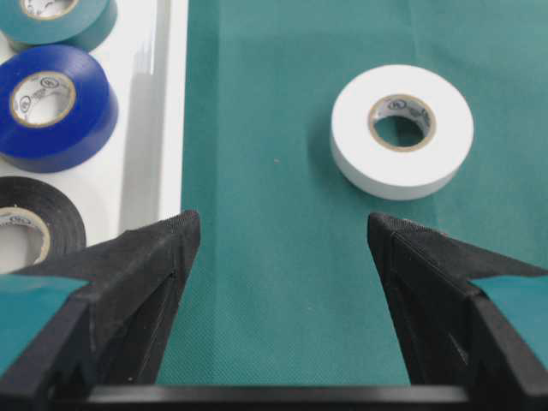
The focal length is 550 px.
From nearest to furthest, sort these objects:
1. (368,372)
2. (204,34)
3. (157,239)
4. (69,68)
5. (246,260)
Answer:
(157,239) → (368,372) → (246,260) → (69,68) → (204,34)

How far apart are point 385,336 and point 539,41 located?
0.689 ft

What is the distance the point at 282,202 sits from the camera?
298mm

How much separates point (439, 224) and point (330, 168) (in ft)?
0.22

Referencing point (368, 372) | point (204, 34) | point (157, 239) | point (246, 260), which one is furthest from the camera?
point (204, 34)

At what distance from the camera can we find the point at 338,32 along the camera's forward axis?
344 millimetres

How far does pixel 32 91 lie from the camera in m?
0.32

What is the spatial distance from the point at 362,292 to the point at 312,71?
0.14m

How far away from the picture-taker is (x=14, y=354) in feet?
0.29

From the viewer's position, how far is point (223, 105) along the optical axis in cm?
32.4

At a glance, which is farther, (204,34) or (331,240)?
(204,34)

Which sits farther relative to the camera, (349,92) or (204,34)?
(204,34)

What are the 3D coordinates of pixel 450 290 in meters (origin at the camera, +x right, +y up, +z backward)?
(0.036, -0.017, -0.104)

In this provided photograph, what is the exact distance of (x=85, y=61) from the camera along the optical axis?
0.32 metres

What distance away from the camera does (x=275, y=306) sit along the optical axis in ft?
0.90

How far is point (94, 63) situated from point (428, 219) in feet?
0.68

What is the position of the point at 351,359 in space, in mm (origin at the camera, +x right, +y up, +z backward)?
(42, -77, -264)

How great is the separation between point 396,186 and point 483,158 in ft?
0.20

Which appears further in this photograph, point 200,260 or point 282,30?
point 282,30

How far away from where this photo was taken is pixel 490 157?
305mm

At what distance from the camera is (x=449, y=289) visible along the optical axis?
0.344ft

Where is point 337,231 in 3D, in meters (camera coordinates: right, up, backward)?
(0.039, -0.016, -0.291)

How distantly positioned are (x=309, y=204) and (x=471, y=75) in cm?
12.9
